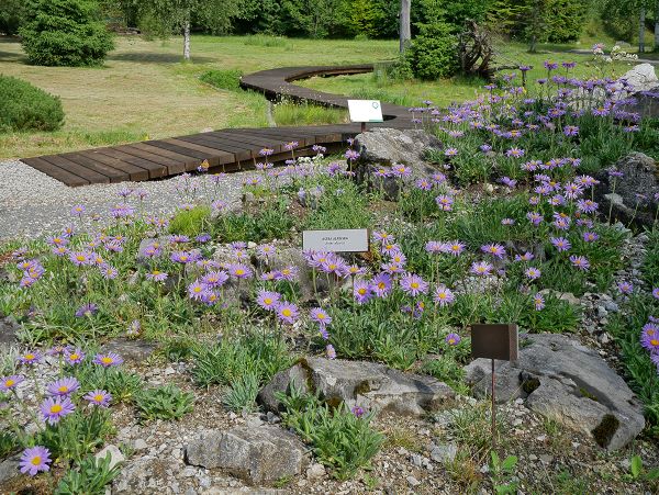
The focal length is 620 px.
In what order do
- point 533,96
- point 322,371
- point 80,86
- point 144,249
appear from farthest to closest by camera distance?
point 80,86 → point 533,96 → point 144,249 → point 322,371

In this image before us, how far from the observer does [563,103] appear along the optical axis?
22.3 feet

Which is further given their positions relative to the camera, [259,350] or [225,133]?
[225,133]

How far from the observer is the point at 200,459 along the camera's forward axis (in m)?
2.42

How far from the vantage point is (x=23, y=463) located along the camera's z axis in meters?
2.03

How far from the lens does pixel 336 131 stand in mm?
9484

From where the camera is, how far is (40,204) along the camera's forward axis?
6.80 m

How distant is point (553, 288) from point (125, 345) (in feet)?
8.60

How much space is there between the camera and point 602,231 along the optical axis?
4570 mm

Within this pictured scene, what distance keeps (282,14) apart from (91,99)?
99.1 feet

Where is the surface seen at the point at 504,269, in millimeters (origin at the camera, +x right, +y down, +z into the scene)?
(1195, 150, 4223)

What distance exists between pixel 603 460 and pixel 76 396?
222cm

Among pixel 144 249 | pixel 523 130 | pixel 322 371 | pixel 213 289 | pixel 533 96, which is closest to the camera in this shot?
pixel 322 371

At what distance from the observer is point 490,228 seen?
4590 mm

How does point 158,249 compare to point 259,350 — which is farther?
point 158,249

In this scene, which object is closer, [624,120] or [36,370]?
[36,370]

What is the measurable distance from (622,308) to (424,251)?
1.28m

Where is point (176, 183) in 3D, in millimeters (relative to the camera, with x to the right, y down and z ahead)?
(-1827, -760, 7379)

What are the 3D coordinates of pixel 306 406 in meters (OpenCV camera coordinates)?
(-0.10, 0.67, 2.62)

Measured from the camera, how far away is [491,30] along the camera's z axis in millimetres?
17391

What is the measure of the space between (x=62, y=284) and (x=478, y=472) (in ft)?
8.71

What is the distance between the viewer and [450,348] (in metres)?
3.21

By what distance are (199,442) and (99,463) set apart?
374mm
